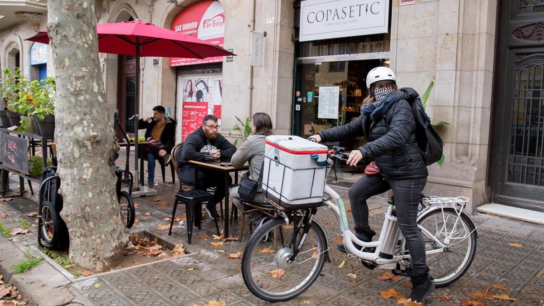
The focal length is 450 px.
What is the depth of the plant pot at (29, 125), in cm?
640.2
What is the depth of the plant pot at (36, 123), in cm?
600.8
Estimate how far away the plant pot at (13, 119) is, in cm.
707.0
